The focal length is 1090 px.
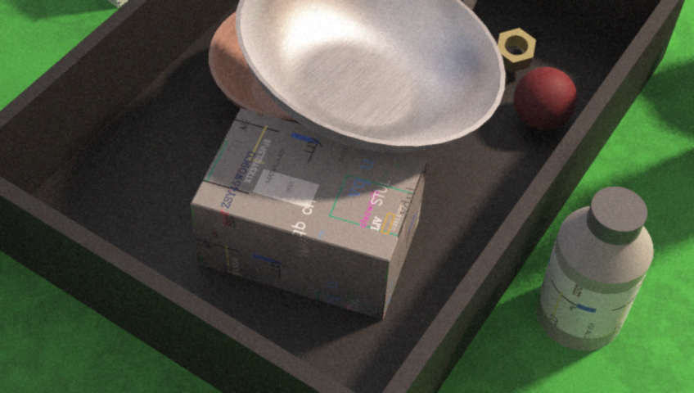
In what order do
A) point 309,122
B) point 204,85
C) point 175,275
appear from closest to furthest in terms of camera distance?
point 309,122
point 175,275
point 204,85

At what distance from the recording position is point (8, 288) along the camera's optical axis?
0.67 metres

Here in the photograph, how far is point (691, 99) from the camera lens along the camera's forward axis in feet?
2.57

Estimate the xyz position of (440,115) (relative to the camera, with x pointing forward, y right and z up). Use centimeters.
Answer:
(69.1, 5.9, 5.1)

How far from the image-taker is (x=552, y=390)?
0.64 metres

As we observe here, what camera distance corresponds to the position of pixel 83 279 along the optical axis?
635mm

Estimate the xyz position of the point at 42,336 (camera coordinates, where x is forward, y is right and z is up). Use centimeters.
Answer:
(65.0, -18.1, -8.3)

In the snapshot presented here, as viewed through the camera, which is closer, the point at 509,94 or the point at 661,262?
the point at 661,262

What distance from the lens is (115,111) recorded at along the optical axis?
74.9 cm

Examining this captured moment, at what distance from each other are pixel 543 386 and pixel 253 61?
10.17 inches

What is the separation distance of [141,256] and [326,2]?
0.21m

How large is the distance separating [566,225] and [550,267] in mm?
31

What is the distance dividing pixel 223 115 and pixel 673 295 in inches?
12.63

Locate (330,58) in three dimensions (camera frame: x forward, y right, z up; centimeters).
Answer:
(70.9, -1.1, 9.0)

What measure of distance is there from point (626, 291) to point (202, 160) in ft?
0.96

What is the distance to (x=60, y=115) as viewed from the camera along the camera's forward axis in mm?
695

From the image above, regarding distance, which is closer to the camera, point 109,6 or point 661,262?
point 661,262

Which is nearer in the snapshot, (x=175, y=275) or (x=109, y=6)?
(x=175, y=275)

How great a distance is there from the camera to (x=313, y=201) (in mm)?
633

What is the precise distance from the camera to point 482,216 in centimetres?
71.0

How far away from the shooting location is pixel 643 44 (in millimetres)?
708

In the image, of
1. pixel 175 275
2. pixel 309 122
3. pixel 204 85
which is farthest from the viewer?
pixel 204 85

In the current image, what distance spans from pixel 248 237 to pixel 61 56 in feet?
0.81
